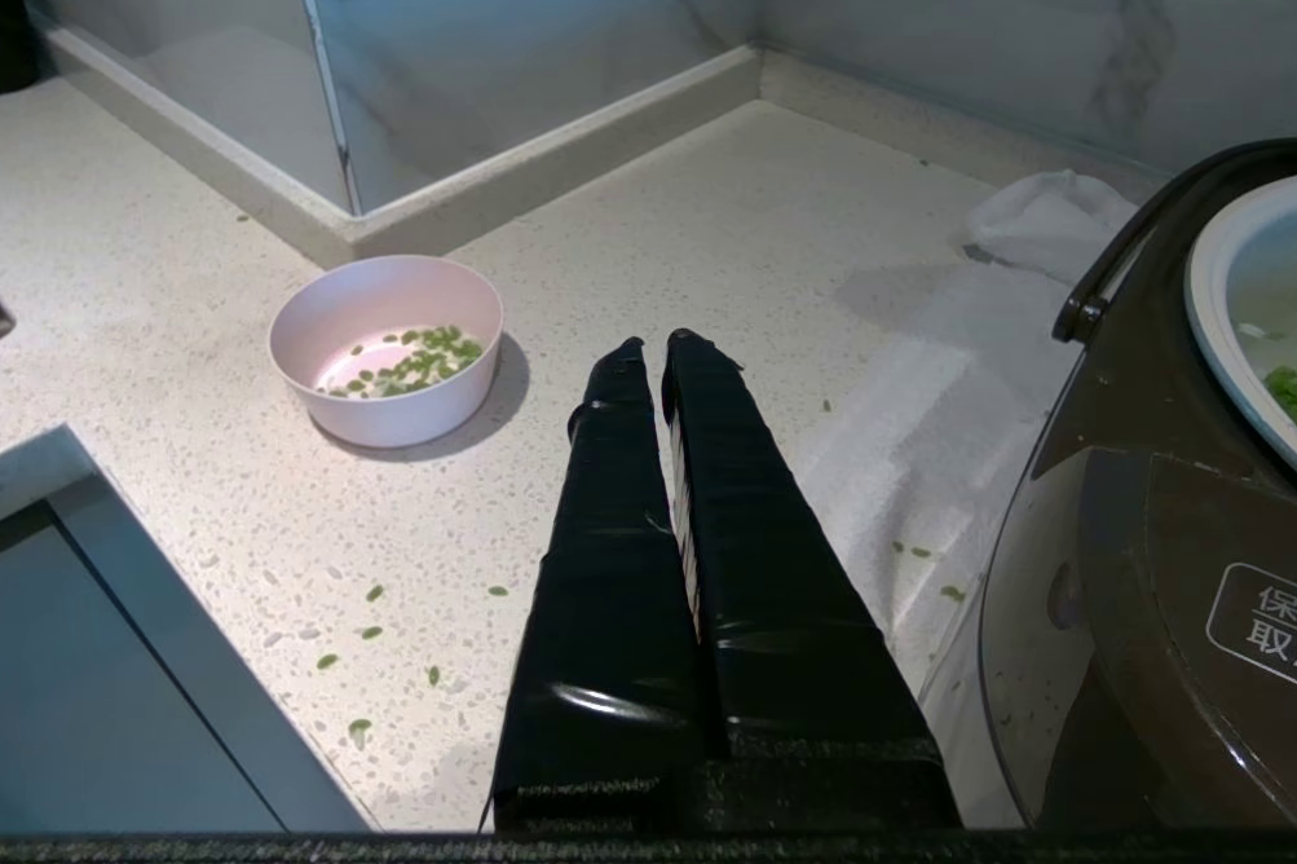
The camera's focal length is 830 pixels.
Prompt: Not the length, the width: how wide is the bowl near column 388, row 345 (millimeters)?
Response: 116 mm

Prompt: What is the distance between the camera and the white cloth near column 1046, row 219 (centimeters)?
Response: 50.8 cm

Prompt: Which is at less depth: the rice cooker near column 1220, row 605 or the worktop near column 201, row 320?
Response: the rice cooker

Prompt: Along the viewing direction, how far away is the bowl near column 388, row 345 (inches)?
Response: 18.6 in

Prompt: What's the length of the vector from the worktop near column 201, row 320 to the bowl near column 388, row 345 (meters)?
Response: 0.122 m

